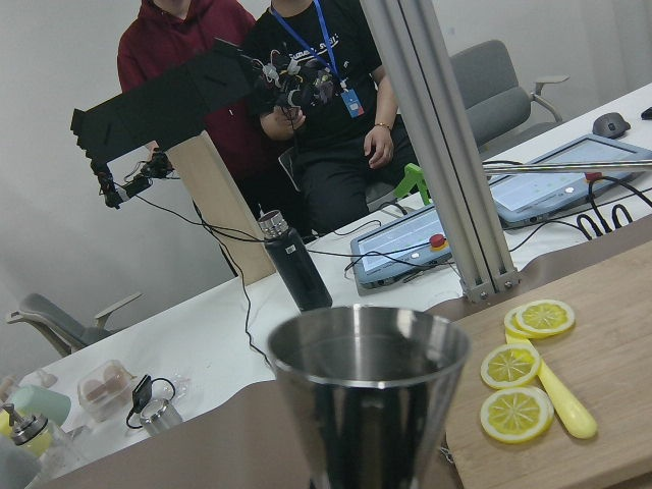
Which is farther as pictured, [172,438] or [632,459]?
[172,438]

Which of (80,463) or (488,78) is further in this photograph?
(488,78)

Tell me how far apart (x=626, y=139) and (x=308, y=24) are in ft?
3.242

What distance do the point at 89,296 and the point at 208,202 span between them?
174.6 cm

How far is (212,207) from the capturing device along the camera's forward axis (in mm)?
1159

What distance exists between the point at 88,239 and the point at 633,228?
8.067ft

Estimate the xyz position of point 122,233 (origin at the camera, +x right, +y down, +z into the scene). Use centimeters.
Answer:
(-105.8, -7.0, 246.3)

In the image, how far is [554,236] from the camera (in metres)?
0.825

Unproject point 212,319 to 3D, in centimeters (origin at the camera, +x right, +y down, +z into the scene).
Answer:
(-28.0, 17.7, 116.4)

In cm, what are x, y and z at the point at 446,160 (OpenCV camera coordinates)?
(13.3, -9.6, 52.6)

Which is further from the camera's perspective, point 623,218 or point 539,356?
point 623,218

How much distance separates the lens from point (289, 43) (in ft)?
5.047

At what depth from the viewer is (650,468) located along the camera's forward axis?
34.5 centimetres

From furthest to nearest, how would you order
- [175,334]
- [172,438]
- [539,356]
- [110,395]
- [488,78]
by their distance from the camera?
[488,78] > [175,334] > [110,395] > [172,438] > [539,356]

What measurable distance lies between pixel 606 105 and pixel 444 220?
0.989 meters

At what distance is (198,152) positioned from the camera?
1110mm

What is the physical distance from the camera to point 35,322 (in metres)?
1.521

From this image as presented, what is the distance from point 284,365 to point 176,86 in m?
0.958

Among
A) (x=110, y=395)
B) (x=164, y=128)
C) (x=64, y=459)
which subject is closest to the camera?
(x=64, y=459)

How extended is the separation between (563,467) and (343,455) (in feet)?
0.727

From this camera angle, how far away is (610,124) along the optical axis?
1.075 meters

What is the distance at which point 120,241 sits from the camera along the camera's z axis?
2476 mm

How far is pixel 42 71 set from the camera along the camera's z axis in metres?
2.167
